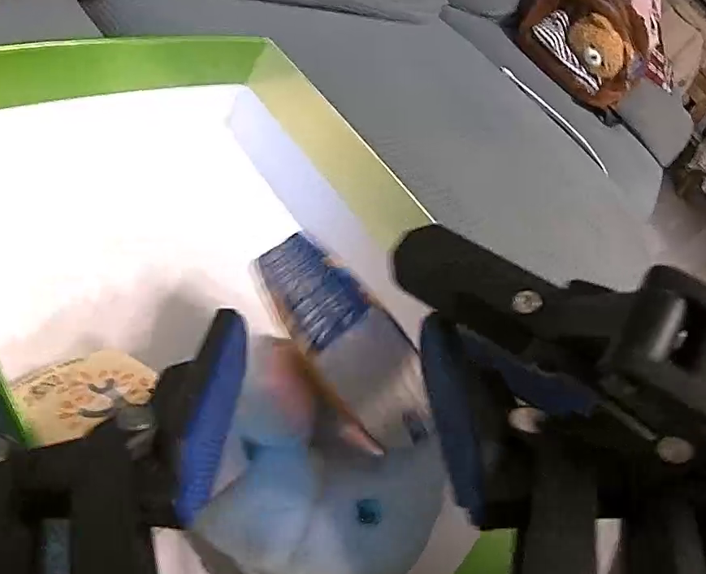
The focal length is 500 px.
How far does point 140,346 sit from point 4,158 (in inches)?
4.04

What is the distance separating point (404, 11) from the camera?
615 mm

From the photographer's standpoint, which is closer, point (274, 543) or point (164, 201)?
point (274, 543)

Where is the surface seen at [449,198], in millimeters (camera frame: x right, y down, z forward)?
(78, -70, 391)

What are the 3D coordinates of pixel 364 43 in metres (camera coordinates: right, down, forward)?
(0.014, -0.266, 0.500)

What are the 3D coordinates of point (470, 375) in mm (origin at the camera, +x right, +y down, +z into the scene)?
(21, 17, 89)

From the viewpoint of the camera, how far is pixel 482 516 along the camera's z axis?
0.218ft

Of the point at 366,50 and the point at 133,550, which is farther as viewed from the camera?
the point at 366,50

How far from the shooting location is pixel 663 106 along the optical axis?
42.93 inches

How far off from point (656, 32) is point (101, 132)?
1.407m

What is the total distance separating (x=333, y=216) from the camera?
26.5 centimetres

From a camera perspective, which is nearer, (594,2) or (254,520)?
(254,520)

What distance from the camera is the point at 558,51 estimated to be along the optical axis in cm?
92.7

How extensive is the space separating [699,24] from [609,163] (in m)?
2.524

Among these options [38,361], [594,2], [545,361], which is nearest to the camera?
[545,361]

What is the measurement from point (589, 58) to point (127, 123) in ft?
3.382

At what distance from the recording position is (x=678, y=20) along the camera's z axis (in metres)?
2.231

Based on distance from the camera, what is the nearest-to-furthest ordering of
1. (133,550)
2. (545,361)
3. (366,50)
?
(133,550) < (545,361) < (366,50)

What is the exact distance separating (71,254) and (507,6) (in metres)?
1.073

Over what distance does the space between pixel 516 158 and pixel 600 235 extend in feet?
0.477

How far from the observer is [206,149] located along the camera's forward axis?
26.2 cm

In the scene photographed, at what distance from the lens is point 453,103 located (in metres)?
0.529

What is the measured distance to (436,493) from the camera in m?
0.135
